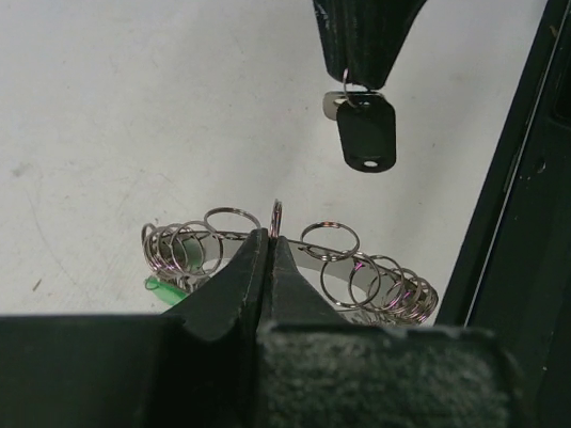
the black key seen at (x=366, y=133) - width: 2 centimeters
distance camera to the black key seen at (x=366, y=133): 17 centimeters
